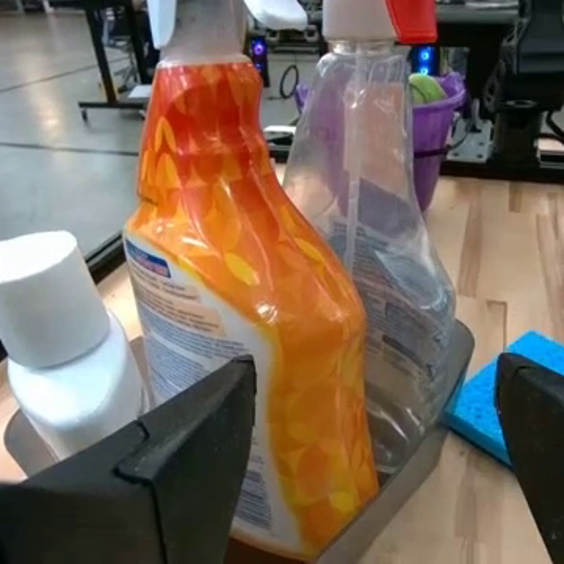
[request] Of the two objects the orange-and-white spray bottle seen at <242, 284> and the grey tray seen at <398, 484>, which is at the smaller distance from the gripper's fingertips?
[reply] the orange-and-white spray bottle
[request] Identify which of the white bottle seen at <79, 389> and the pink-trigger spray bottle seen at <350, 177> is farther from the gripper's fingertips.
[reply] the pink-trigger spray bottle
